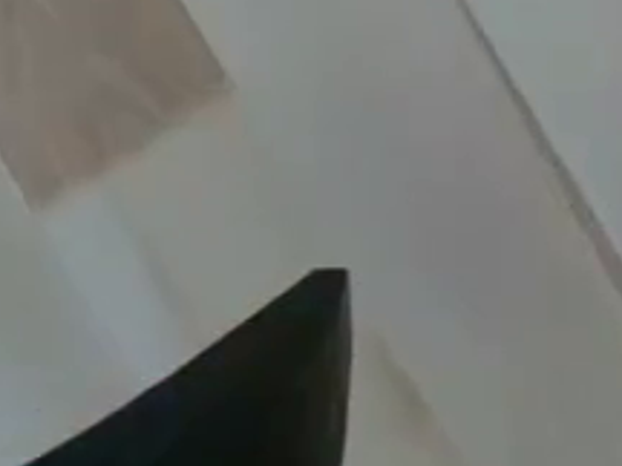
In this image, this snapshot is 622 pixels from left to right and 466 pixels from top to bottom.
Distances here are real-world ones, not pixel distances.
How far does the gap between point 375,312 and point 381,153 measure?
29 mm

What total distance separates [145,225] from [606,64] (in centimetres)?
8.9

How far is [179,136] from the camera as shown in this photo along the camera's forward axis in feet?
0.573

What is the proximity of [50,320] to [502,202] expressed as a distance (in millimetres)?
91

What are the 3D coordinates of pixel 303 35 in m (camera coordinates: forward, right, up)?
(0.165, -0.001, 0.035)

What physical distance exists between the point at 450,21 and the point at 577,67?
2.3cm

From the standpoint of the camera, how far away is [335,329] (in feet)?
0.305

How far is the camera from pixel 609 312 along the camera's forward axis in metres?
0.159

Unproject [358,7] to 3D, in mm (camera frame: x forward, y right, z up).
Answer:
(161, 9, 40)

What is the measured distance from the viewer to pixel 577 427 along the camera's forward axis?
0.164m

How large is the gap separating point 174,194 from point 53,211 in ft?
0.081

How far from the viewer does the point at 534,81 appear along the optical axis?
156 mm

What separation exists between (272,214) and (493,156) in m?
0.042

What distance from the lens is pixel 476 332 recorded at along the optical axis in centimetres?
16.6

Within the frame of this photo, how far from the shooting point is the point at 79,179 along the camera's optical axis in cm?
18.2

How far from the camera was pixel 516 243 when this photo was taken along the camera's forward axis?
16.1 centimetres

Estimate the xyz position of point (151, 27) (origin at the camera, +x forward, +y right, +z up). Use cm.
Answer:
(17.2, -2.9, 3.8)

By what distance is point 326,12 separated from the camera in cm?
16.3
